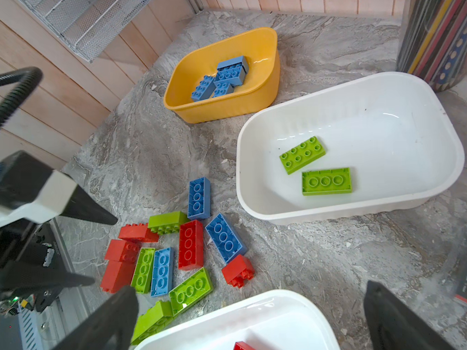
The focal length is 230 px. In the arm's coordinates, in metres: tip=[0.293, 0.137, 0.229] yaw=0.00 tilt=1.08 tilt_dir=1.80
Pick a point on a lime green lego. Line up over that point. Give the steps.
Lime green lego: at (310, 150)
Going straight down, the gripper lands at: (309, 310)
Error right in the picture ≈ 0.023 m
Error up in the picture ≈ 0.197 m
Picture right, in the arm's axes = (cos(yaw), sin(yaw)) = (cos(0.00), sin(0.00)) = (1.000, 0.000)
Picture up, in the arm's axes = (-sin(yaw), cos(yaw)) = (0.000, 1.000)
Move = error right * picture right + error up * picture up = 0.023 * (1.000, 0.000) + 0.197 * (0.000, 1.000) = (0.023, 0.197) m
Goal = tip + move = (0.293, 0.137) + (0.023, 0.197) = (0.316, 0.334) m
Length of the move = sqrt(0.023^2 + 0.197^2) = 0.198 m
Lined up before the move (within 0.02 m)? 0.198 >= 0.02, so no
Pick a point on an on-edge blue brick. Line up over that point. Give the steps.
On-edge blue brick: at (199, 186)
Going straight down, the gripper lands at: (309, 310)
Error right in the picture ≈ -0.167 m
Error up in the picture ≈ 0.179 m
Picture right, in the arm's axes = (cos(yaw), sin(yaw)) = (cos(0.00), sin(0.00)) = (1.000, 0.000)
Picture up, in the arm's axes = (-sin(yaw), cos(yaw)) = (0.000, 1.000)
Move = error right * picture right + error up * picture up = -0.167 * (1.000, 0.000) + 0.179 * (0.000, 1.000) = (-0.167, 0.179) m
Goal = tip + move = (0.293, 0.137) + (-0.167, 0.179) = (0.126, 0.316) m
Length of the move = sqrt((-0.167)^2 + 0.179^2) = 0.245 m
Lined up before the move (within 0.02 m)? 0.245 >= 0.02, so no
